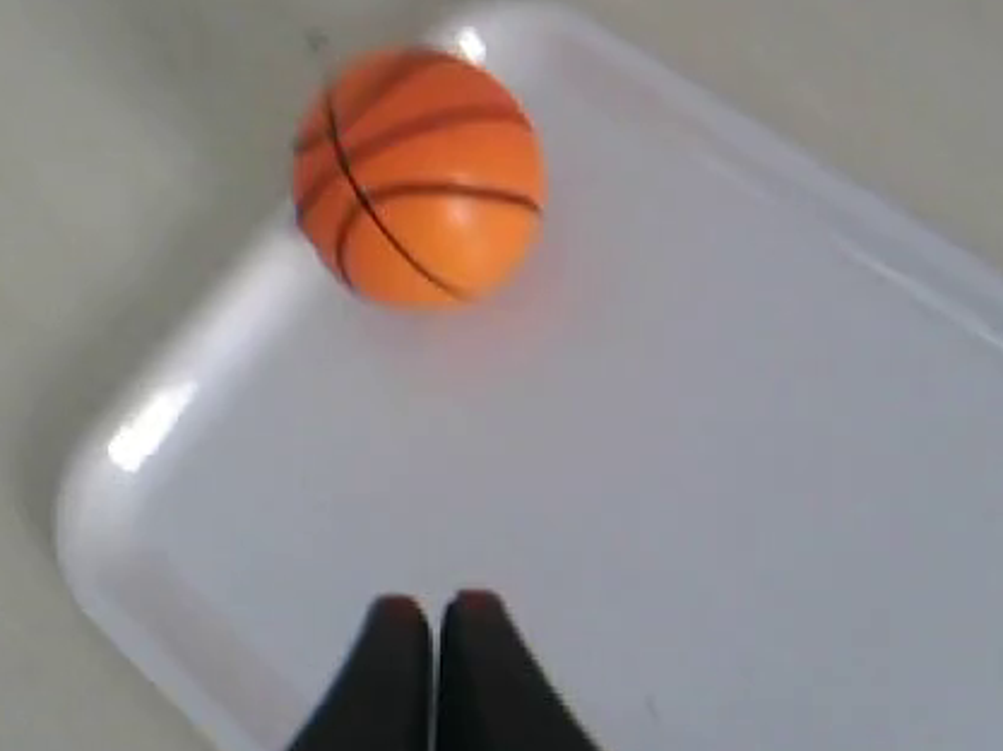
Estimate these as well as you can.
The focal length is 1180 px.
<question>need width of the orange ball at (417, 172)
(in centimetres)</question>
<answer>Approximately 5.6cm.</answer>
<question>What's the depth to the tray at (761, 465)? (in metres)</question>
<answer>0.279m or so.</answer>
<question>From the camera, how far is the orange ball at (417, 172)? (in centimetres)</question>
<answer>Around 25.1cm.</answer>
